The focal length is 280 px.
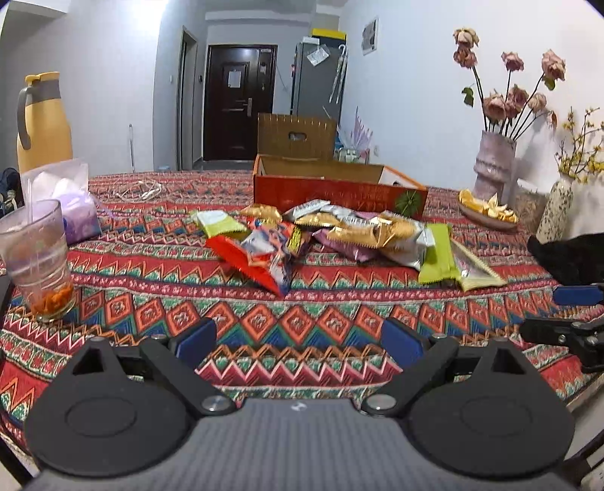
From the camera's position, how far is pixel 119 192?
551mm

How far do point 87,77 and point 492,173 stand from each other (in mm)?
3395

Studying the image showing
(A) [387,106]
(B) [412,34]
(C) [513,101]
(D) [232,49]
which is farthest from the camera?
(D) [232,49]

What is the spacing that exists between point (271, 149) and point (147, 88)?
190.4 centimetres

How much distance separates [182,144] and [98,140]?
141.4cm

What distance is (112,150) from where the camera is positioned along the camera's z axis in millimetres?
2300

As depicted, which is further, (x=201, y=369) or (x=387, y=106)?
(x=387, y=106)

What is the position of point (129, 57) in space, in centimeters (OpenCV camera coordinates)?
(-166.8, -189.4, 188.0)

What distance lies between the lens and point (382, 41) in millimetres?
1643

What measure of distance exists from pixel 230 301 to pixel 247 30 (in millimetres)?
4945

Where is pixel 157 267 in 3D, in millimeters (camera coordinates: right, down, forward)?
(-169, 18, 302)

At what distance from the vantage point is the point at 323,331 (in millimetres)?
242

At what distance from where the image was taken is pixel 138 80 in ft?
6.65

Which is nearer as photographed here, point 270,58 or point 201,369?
point 201,369

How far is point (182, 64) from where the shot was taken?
286.4 centimetres

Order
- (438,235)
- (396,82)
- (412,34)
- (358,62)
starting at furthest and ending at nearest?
1. (358,62)
2. (396,82)
3. (412,34)
4. (438,235)

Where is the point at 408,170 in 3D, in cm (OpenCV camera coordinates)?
(62.8, -47.4, 151.3)

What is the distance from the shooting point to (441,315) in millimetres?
268

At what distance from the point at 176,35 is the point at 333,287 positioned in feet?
11.59

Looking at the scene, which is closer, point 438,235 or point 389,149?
point 438,235

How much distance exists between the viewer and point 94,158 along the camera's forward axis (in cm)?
228.8

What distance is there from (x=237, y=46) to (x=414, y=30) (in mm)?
3626

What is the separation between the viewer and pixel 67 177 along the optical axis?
33.0 cm
